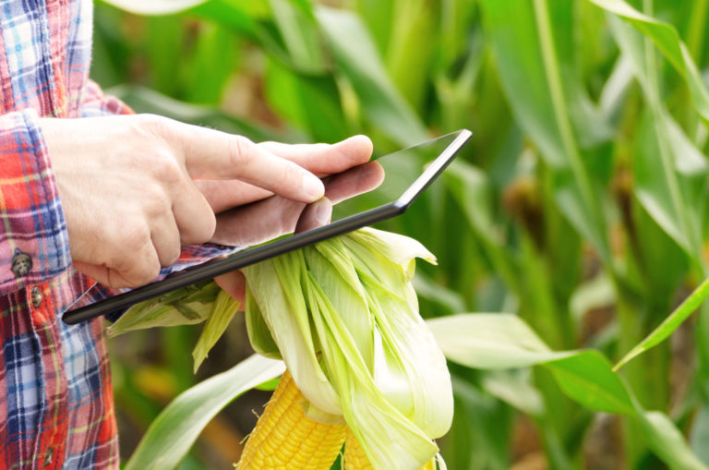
(1) i need the depth for the tablet computer
Solution: around 63.9cm
(2) i need the depth for the corn husk near column 356, row 342
Solution: around 68.2cm
(3) i need the depth for the spot at column 318, row 306
Solution: around 69.2cm
(4) i need the depth for the spot at column 43, row 317
Solution: around 72.4cm
(5) i need the depth for the spot at column 385, row 333
Solution: around 68.1cm
(6) i need the depth for the spot at column 373, row 395
Solution: around 65.4cm
